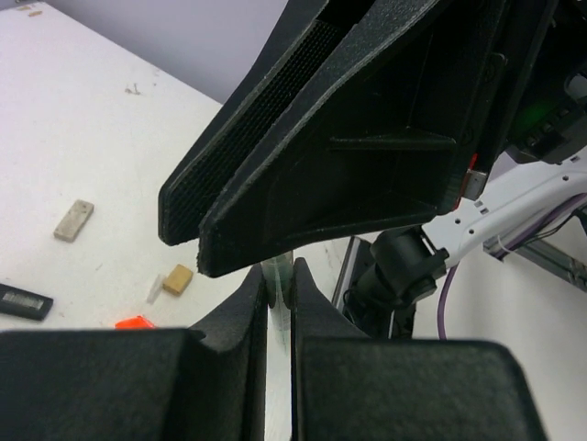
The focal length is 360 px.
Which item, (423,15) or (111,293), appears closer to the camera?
(423,15)

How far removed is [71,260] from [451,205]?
41.4 centimetres

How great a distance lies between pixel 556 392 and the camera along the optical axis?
1.845 feet

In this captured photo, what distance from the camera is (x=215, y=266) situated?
0.07m

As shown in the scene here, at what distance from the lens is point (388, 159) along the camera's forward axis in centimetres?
10.9

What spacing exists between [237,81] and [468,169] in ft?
2.11

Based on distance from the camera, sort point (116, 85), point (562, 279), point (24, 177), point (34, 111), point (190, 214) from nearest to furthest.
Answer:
point (190, 214) < point (24, 177) < point (34, 111) < point (116, 85) < point (562, 279)

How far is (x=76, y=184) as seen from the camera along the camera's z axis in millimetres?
453

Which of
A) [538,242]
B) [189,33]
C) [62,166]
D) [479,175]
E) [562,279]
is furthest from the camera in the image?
[538,242]

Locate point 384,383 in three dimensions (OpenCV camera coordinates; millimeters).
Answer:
(7, 13, 29)

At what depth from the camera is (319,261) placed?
0.54 m

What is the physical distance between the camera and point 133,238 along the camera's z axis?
438 mm

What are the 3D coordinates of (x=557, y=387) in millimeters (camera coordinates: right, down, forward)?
(416, 264, 570)

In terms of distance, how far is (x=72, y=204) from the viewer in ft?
1.42

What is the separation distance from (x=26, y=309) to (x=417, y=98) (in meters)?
0.39

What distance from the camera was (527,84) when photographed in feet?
0.63

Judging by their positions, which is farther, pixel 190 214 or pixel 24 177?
pixel 24 177

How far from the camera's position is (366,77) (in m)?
0.08

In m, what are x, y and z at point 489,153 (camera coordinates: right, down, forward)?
(0.060, -0.022, 0.112)

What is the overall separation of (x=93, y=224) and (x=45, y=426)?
461 mm

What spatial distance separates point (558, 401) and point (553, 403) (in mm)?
16

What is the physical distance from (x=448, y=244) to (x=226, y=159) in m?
0.38

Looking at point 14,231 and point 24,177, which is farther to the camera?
point 24,177
